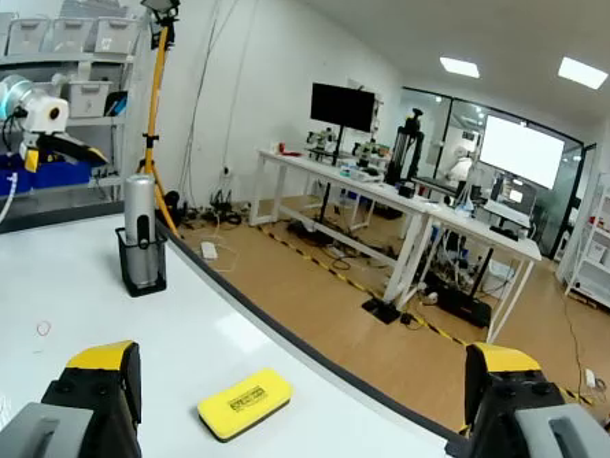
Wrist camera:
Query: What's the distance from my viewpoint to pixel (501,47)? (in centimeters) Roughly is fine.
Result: Approximately 248 cm
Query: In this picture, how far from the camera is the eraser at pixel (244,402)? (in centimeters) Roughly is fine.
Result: Approximately 27 cm
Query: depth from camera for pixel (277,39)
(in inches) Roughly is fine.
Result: Approximately 110 in
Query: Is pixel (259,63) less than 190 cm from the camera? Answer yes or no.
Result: No
